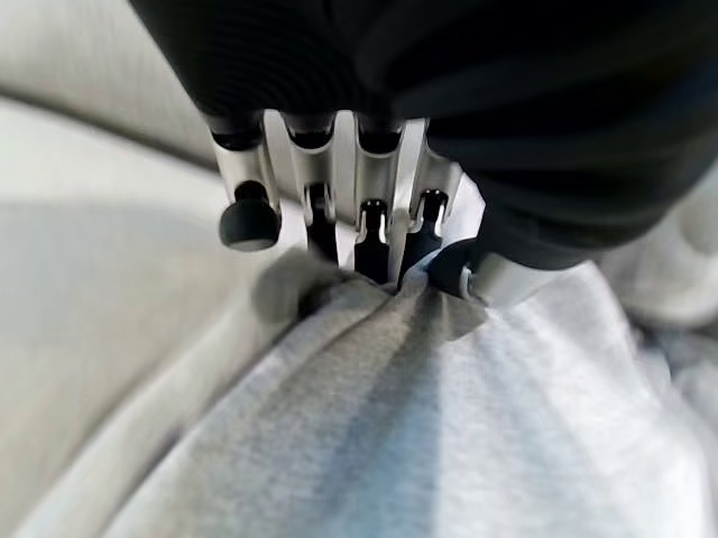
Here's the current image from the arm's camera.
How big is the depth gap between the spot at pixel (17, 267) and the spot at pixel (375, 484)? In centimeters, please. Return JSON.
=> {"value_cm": 3.0}
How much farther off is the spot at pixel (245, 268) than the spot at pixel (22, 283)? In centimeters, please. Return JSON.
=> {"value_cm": 4.0}
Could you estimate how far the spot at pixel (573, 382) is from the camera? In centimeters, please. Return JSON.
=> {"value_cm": 11.3}
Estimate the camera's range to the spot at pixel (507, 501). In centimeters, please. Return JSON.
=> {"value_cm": 8.3}
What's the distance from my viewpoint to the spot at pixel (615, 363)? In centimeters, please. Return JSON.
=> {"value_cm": 12.5}
